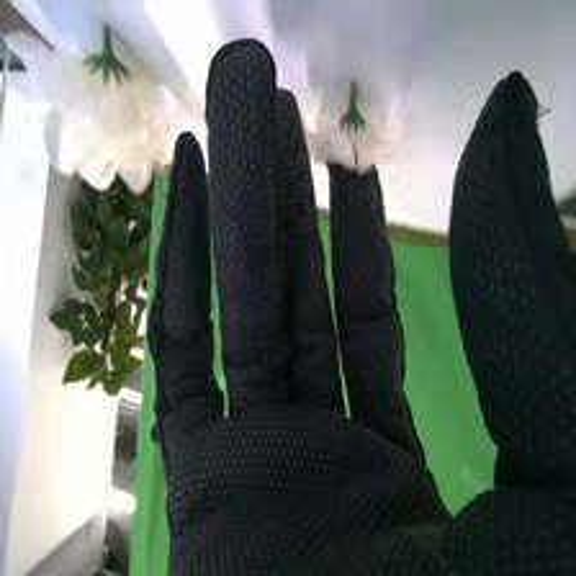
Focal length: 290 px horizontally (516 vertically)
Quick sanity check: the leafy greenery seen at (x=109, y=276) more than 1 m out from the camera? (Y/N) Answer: Y.
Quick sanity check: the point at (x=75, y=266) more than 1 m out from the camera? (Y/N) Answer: Y.
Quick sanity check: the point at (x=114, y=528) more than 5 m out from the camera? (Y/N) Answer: N.
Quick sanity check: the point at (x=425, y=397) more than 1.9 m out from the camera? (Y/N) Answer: N.
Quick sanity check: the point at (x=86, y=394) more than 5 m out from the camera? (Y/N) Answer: N.
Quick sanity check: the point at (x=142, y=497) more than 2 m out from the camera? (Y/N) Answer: N.
